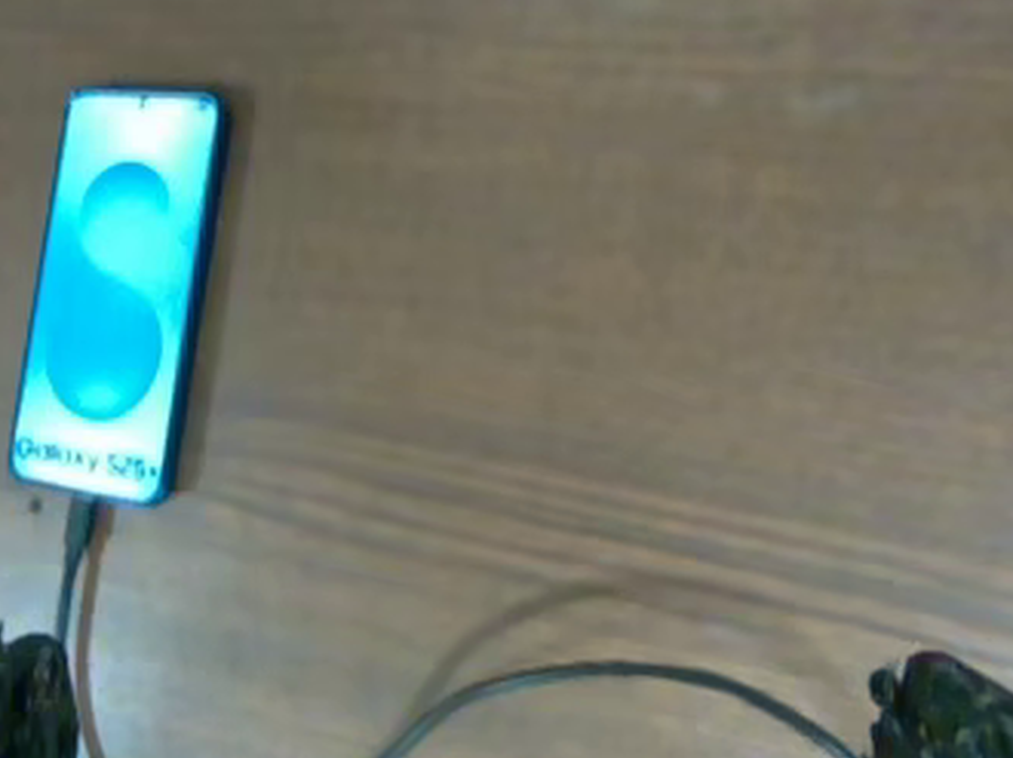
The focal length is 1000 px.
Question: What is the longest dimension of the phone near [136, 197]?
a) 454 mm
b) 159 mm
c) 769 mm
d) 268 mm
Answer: b) 159 mm

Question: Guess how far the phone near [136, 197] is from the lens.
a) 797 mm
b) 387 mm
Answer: b) 387 mm

